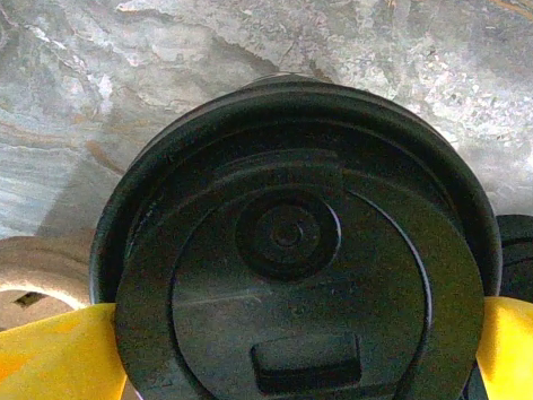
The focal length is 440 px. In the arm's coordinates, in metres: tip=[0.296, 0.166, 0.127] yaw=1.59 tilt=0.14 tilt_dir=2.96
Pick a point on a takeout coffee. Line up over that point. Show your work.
Takeout coffee: pixel (291, 268)
Spot straight below the gripper: (303, 322)
Error right in the image ≈ -0.003 m
Error up in the image ≈ 0.017 m
Image right, in the arm's axes = (cos(yaw), sin(yaw)) = (cos(1.59), sin(1.59)) = (-0.019, 1.000)
Image up, in the arm's axes = (-sin(yaw), cos(yaw)) = (-1.000, -0.019)
Move = error right * image right + error up * image up = -0.003 * (-0.019, 1.000) + 0.017 * (-1.000, -0.019) = (-0.017, -0.003) m
Goal = tip + move = (0.296, 0.166) + (-0.017, -0.003) = (0.279, 0.163) m
Length of the move = sqrt((-0.017)^2 + (-0.003)^2) = 0.017 m
Lined up before moving (within 0.02 m)? 0.017 < 0.02, so yes
